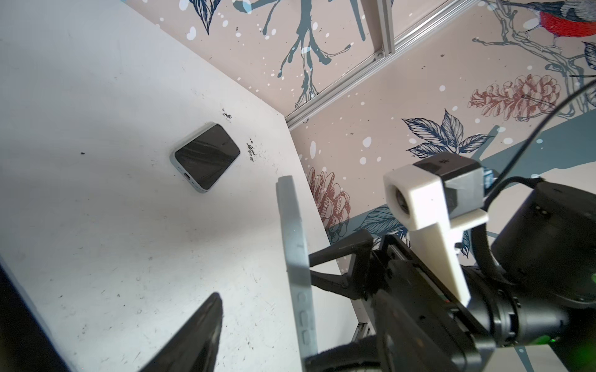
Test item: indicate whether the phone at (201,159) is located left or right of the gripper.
Left

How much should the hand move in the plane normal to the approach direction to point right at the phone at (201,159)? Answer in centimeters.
Left 15.6 cm, down 3.7 cm

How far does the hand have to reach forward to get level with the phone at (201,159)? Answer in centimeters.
26.2 cm

